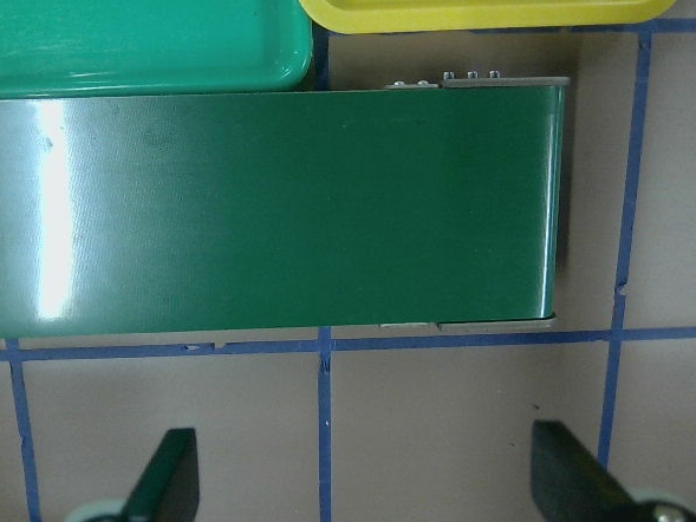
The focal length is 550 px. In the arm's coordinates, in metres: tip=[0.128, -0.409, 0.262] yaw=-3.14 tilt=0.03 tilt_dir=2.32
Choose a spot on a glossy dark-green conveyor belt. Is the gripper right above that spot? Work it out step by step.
Glossy dark-green conveyor belt: pixel (268, 209)
Spot straight below the gripper: (332, 286)
Gap right in the image ≈ -0.039 m
Gap up in the image ≈ 0.051 m
Image right, in the arm's axes = (cos(yaw), sin(yaw)) = (cos(-3.14), sin(-3.14)) = (-1.000, -0.002)
Image up, in the arm's axes = (-sin(yaw), cos(yaw)) = (0.002, -1.000)
Move = gap right × image right + gap up × image up = -0.039 × (-1.000, -0.002) + 0.051 × (0.002, -1.000) = (0.039, -0.051) m
Goal = tip + move = (0.128, -0.409) + (0.039, -0.051) = (0.167, -0.460) m
Distance to move = √(0.039² + (-0.051)²) = 0.064 m
Lined up (within 0.02 m)? 0.064 ≥ 0.02, so no
